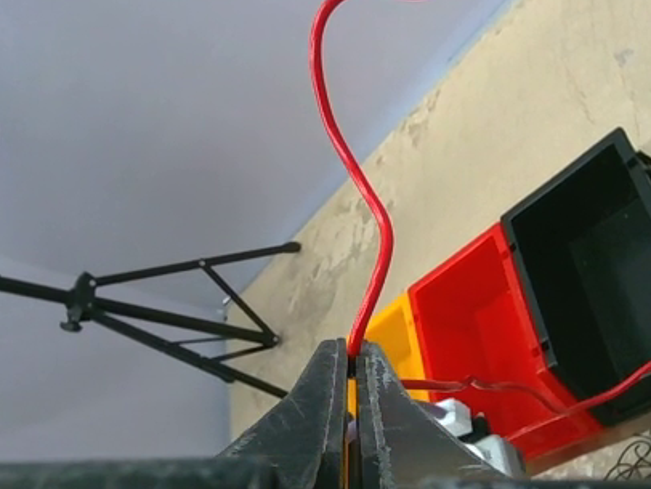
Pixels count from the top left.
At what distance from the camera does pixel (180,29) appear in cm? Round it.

75 cm.

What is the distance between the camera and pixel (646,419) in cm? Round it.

44 cm.

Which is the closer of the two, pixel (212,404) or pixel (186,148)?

Pixel (186,148).

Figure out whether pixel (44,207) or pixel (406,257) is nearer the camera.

Pixel (406,257).

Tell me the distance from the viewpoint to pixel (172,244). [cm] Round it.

103 cm.

